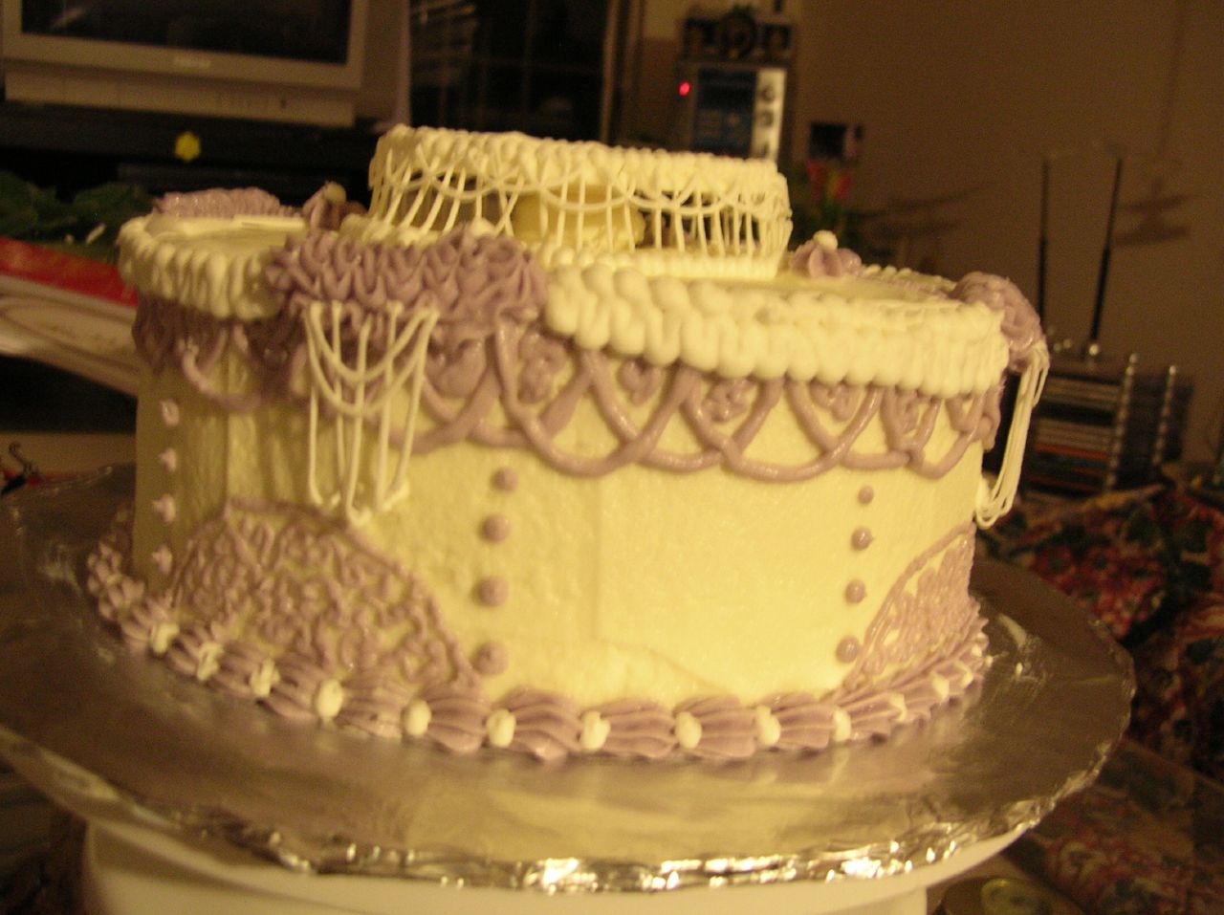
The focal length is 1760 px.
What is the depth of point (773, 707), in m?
0.527
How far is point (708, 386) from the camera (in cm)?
49.5
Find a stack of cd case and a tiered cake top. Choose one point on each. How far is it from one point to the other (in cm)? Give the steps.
Stack of cd case: at (1104, 425), depth ≈ 109.6 cm
Tiered cake top: at (581, 200), depth ≈ 54.2 cm
Offset across the image ≈ 32.2 cm
Depth offset = 109.6 - 54.2 = 55.4 cm
Distance = √(offset across the image² + depth offset²) = √(32.2² + 55.4²) = 64.1 cm
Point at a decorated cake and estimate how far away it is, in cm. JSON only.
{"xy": [560, 458], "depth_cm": 49.4}
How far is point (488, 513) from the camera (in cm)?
50.3
